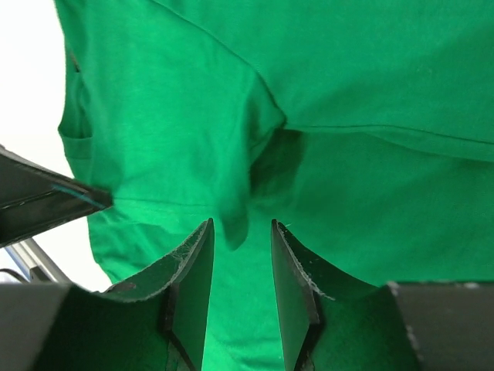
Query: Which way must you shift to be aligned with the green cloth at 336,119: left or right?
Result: Right
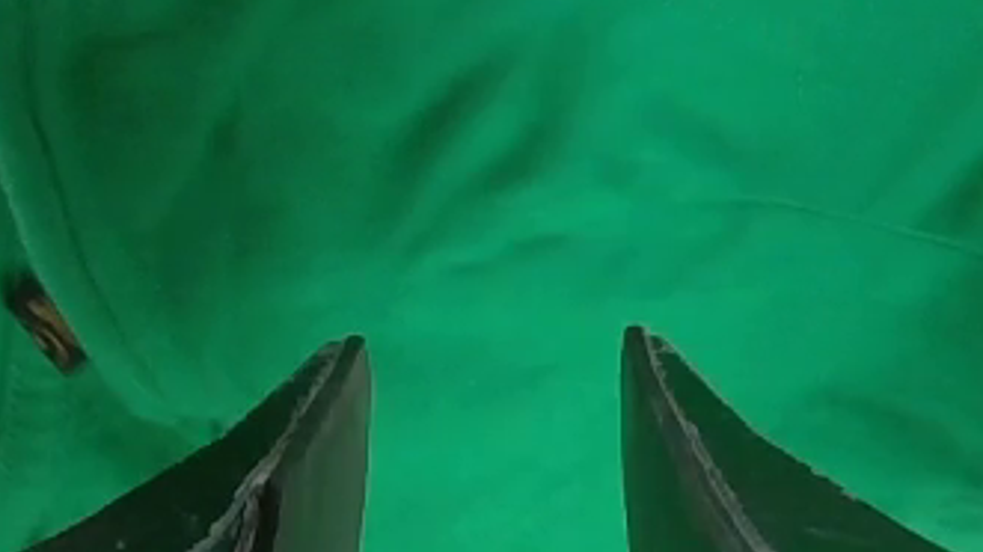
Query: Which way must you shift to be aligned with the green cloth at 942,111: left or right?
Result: Right
